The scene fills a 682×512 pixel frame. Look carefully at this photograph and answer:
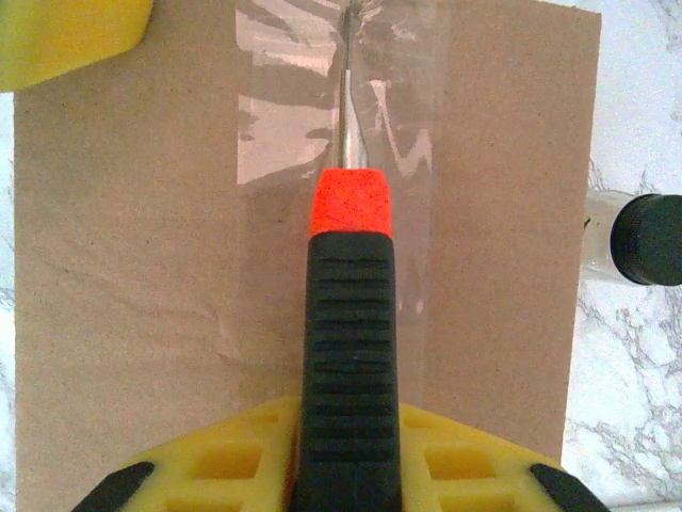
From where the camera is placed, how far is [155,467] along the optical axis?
6.3cm

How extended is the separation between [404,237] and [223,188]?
0.042 metres

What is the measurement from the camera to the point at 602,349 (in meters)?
0.310

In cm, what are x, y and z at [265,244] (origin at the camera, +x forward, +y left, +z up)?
(9.2, 1.6, 0.3)

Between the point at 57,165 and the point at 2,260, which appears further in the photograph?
the point at 2,260

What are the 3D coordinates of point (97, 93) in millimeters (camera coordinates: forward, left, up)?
(87, 51, 35)

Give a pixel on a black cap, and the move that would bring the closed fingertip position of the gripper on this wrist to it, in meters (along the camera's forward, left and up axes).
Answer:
(639, 237), offset (0.091, -0.132, 0.046)

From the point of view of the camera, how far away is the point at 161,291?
0.088 meters

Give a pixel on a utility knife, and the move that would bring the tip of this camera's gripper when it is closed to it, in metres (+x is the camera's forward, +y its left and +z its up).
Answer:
(346,320), offset (-0.032, 0.000, 0.027)

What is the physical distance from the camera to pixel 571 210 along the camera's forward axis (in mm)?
106

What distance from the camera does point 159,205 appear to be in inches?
3.43

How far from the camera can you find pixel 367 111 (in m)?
0.093

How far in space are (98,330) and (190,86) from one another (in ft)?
0.180

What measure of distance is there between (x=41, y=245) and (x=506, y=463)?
3.74 inches

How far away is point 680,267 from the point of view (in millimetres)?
188

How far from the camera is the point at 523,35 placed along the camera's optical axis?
96 millimetres

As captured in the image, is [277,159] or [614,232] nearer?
[277,159]

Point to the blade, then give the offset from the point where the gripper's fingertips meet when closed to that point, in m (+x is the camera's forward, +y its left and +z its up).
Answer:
(346, 117), offset (-0.001, -0.001, 0.067)

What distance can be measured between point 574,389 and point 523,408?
245 mm

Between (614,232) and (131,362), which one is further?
(614,232)
